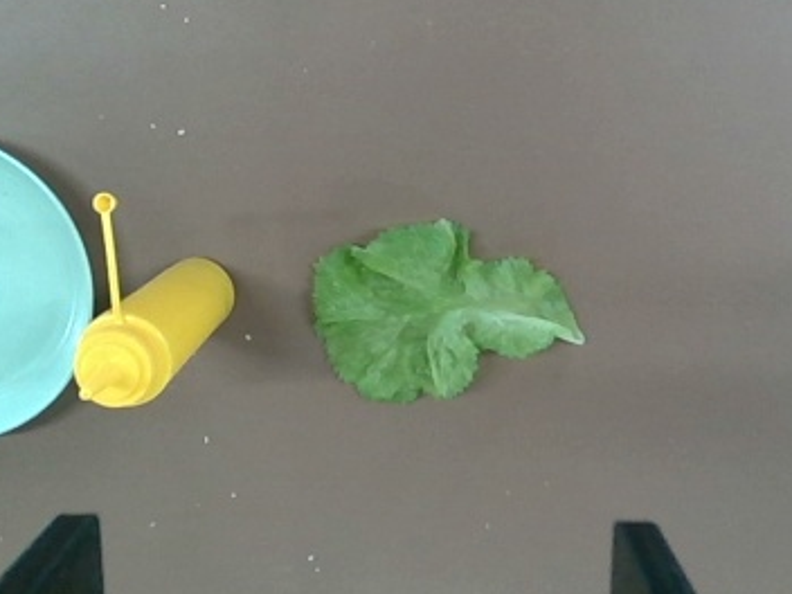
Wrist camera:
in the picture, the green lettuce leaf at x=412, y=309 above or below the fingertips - above
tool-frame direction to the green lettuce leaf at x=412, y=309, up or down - down
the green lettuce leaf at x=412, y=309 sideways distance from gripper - right by 0.3 inches
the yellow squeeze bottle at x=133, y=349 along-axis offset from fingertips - 9.6 inches
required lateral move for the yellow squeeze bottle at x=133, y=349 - left
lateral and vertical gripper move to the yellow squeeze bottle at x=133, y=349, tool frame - left by 4.8 inches, then down by 1.1 inches
